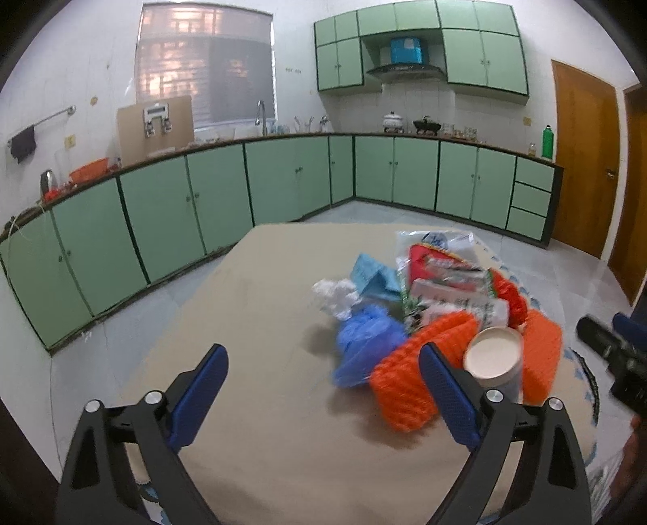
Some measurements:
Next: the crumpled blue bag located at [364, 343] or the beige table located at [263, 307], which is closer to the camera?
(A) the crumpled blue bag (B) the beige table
(A)
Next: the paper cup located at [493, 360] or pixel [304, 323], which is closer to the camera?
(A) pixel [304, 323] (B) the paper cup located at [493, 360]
(B)
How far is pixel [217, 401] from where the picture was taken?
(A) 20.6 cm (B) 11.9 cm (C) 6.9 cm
(A)
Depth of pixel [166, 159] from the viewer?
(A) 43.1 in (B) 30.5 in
(A)
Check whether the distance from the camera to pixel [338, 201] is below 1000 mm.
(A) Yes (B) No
(B)
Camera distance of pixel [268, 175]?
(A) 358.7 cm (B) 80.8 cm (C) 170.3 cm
(C)
